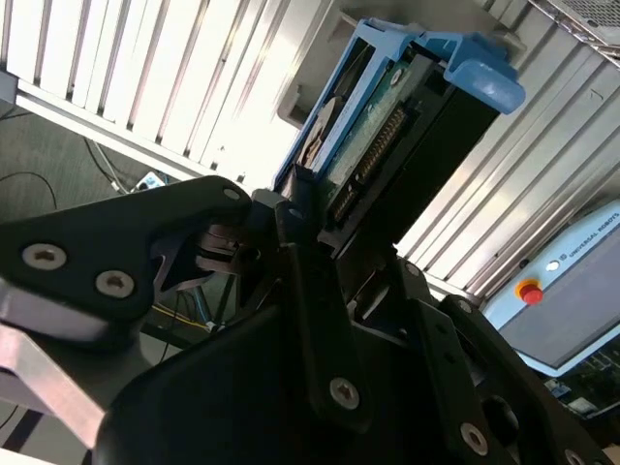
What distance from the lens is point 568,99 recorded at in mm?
470

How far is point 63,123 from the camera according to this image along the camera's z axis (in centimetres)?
50.5

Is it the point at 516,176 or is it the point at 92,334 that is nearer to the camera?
the point at 92,334

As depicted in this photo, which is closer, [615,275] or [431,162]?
[431,162]

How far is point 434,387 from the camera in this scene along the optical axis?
77mm

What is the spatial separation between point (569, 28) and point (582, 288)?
1.210 ft

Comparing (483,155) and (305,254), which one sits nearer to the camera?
(305,254)

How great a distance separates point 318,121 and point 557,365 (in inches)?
27.38

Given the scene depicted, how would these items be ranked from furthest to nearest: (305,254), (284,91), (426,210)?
(426,210), (284,91), (305,254)

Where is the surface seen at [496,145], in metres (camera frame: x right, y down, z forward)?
(0.248, -0.112, 0.503)

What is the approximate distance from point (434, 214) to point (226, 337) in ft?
1.733

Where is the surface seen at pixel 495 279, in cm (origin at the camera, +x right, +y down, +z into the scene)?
(30.1, 7.8, 61.4)

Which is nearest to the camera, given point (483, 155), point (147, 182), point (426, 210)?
point (483, 155)

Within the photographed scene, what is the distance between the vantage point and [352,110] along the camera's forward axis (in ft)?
0.498

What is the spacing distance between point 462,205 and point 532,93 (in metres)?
0.166

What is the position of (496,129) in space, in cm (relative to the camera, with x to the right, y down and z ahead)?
(24.3, -13.1, 49.2)

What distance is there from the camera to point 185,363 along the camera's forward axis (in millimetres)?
64

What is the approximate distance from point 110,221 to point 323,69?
1.380 ft

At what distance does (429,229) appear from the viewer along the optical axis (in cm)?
57.3

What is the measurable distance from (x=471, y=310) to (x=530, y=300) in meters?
0.522

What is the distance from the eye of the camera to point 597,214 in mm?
515

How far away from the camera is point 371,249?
0.422ft

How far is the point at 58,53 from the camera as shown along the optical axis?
462 mm
